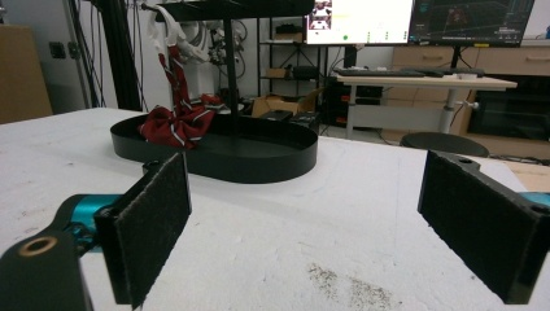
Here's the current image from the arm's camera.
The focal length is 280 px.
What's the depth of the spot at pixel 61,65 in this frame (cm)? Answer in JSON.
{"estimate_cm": 200.9}
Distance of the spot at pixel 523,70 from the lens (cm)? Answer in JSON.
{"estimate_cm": 193.3}
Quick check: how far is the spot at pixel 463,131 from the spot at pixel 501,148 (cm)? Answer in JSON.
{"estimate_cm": 29.0}
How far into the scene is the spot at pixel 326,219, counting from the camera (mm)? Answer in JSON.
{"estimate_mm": 235}
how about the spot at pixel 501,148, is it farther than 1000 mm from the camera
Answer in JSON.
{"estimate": true}
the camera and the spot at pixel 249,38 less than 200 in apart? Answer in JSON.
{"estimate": true}
